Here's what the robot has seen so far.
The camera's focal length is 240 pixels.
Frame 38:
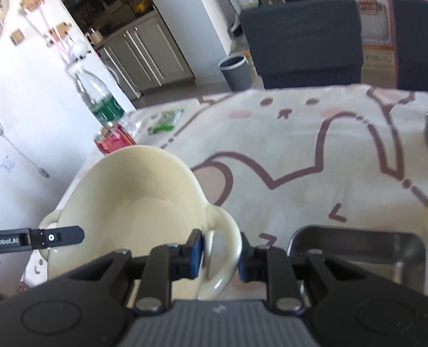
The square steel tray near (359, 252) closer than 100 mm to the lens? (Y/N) N
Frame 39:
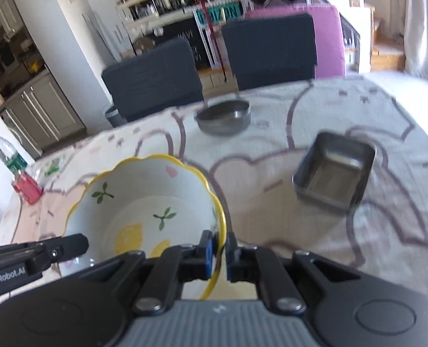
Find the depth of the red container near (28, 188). about 505 mm
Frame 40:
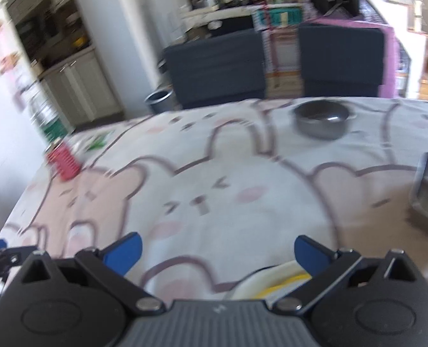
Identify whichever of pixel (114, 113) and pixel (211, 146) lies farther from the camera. pixel (114, 113)
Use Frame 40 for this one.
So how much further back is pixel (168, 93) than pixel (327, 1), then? about 720 mm
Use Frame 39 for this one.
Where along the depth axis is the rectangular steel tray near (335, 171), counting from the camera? about 351 mm
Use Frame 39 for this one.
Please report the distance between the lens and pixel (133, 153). about 533 mm
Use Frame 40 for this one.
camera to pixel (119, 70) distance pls about 1983 mm
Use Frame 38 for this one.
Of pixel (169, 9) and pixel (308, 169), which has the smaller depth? pixel (308, 169)
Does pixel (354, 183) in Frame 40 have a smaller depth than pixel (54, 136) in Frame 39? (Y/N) Y
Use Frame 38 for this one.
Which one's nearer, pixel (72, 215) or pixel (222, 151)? pixel (72, 215)
